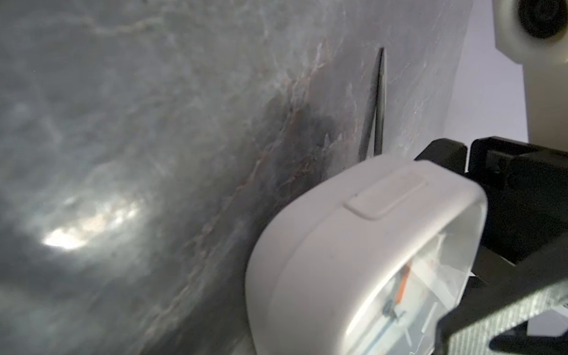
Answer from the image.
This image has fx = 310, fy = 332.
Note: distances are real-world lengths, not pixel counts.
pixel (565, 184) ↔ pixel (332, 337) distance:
4.1 inches
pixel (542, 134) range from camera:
4.9 inches
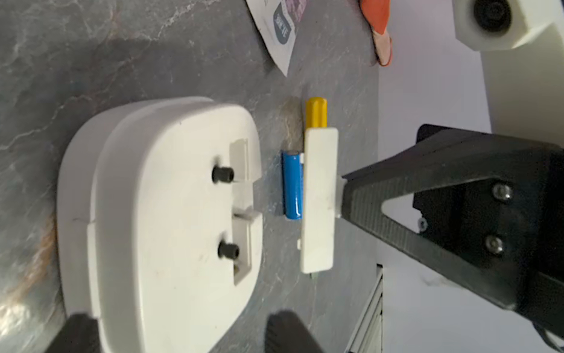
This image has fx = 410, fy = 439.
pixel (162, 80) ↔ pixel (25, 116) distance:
2.9 inches
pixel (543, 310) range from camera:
7.4 inches
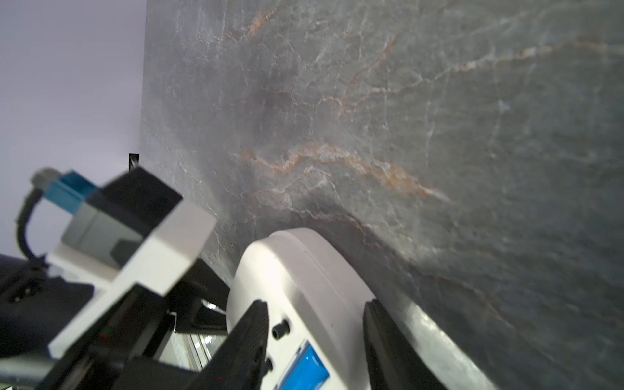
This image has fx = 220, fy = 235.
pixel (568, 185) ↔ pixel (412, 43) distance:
3.0 inches
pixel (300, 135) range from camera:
5.9 inches
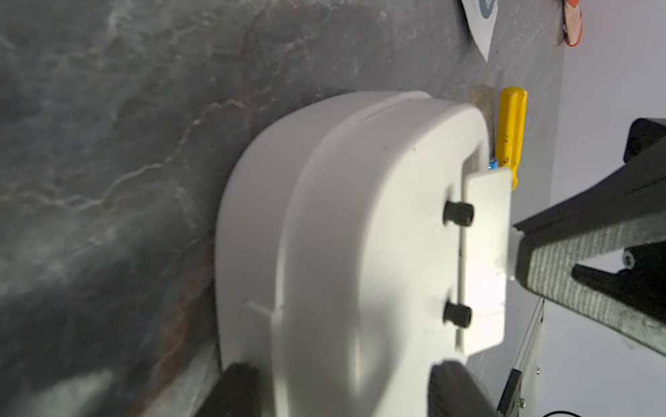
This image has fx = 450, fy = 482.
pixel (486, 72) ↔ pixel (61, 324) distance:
10.0 inches
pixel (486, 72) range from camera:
10.6 inches
